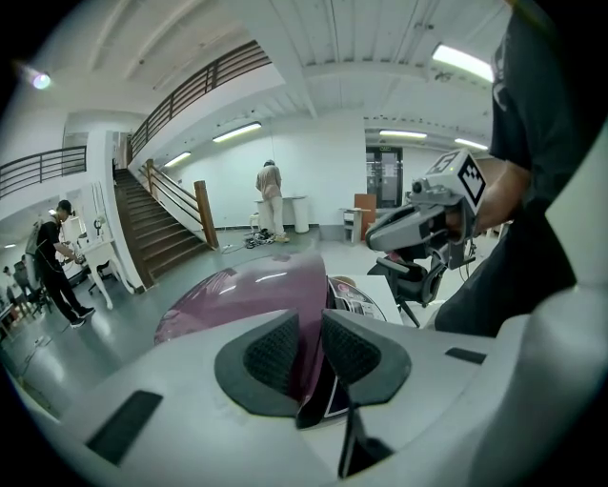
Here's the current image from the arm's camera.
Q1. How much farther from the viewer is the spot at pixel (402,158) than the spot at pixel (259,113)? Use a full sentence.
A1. The spot at pixel (402,158) sits deeper in the scene than the spot at pixel (259,113), by 156 centimetres.

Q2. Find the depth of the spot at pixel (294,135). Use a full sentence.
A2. The distance between the lens and the spot at pixel (294,135) is 260 centimetres.

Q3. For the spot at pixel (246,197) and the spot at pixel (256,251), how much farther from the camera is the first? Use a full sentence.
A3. Measured from the camera, the spot at pixel (246,197) sits behind the spot at pixel (256,251) by 107 centimetres.

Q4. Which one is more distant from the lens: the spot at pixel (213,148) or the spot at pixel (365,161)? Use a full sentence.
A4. Between the spot at pixel (365,161) and the spot at pixel (213,148), the one that lies farther from the camera is the spot at pixel (213,148).

